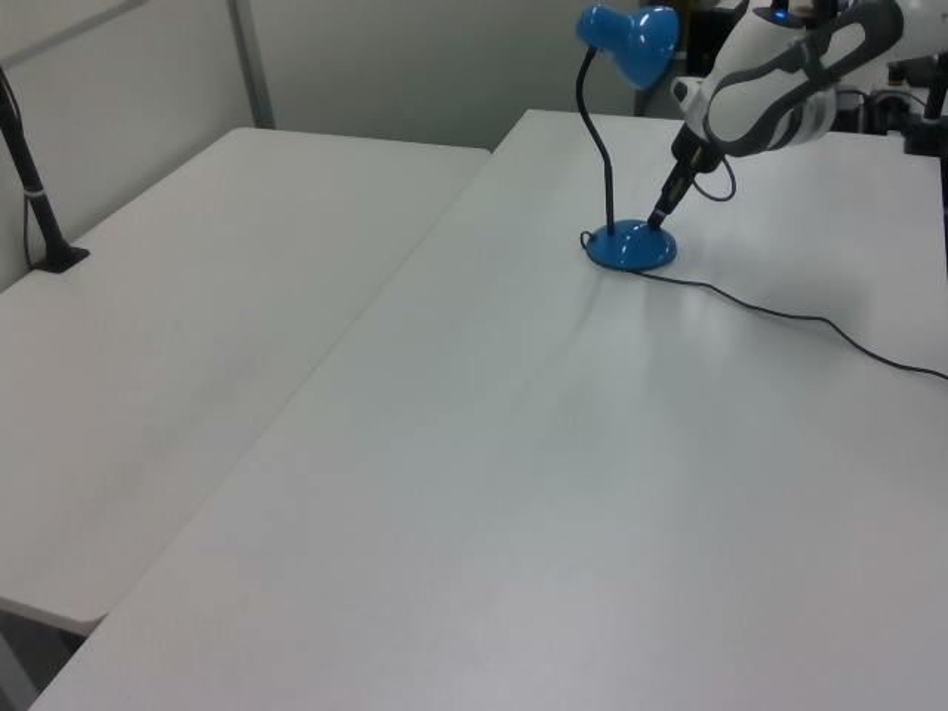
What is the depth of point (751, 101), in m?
1.071
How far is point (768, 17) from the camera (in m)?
1.135
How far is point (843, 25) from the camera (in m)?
0.984
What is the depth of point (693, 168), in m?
1.286
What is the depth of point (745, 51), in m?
1.154
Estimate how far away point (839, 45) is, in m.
0.990
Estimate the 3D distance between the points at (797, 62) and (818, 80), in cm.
3.2
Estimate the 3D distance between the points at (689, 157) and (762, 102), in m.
0.218
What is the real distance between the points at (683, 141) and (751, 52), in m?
0.162
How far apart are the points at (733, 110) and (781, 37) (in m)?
0.133
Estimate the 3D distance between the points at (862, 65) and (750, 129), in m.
0.140
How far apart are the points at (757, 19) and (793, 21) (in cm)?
4.6
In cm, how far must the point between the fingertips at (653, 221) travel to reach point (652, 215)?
1.7
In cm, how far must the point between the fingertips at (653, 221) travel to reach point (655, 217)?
2.3
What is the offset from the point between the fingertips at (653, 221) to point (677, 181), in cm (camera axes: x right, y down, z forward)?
1.4, -4.3, -10.3
